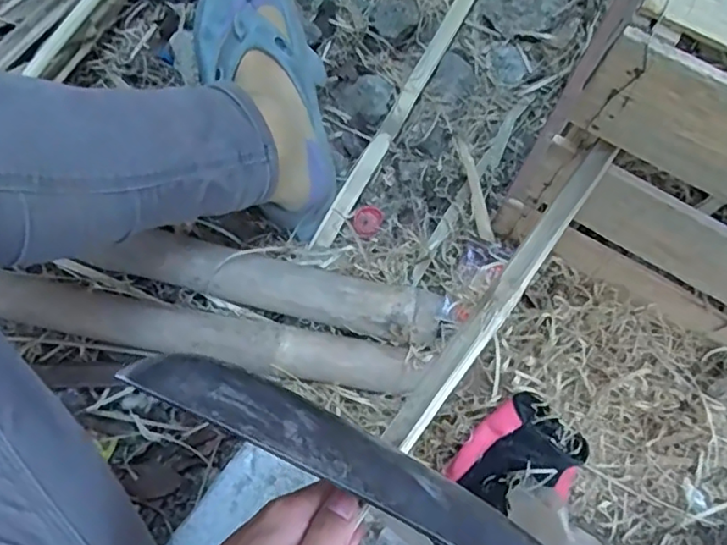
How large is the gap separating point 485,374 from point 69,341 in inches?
16.15

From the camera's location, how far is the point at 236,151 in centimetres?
50.7

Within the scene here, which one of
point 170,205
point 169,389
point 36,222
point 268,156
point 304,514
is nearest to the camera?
point 169,389

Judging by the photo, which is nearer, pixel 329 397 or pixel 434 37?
pixel 329 397

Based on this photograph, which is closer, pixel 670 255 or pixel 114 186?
pixel 114 186

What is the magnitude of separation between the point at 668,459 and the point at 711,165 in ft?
0.994

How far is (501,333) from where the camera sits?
1.838ft

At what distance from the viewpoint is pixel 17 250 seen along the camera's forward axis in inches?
14.56

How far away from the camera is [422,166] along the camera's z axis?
67.1 centimetres

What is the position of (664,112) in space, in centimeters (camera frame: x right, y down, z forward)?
(17.2, -9.2, 34.6)

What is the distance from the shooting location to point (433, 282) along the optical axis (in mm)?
616

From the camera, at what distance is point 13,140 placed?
348 mm

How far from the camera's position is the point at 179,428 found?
57.3 centimetres

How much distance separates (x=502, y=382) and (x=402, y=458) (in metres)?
0.246

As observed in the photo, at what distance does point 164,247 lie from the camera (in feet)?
1.871

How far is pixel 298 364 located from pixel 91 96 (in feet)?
0.941

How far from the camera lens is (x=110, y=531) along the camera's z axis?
30.7 centimetres

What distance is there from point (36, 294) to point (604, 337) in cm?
54.0

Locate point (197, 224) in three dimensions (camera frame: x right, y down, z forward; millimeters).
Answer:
(-178, -51, 651)

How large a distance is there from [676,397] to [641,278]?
0.361 ft

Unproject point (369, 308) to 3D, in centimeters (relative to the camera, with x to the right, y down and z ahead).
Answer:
(0.6, 3.4, 57.2)

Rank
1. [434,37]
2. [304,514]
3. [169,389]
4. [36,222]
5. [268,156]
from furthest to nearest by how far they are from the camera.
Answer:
[434,37] > [268,156] > [36,222] > [304,514] > [169,389]

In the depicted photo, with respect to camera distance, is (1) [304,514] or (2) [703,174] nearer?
(1) [304,514]
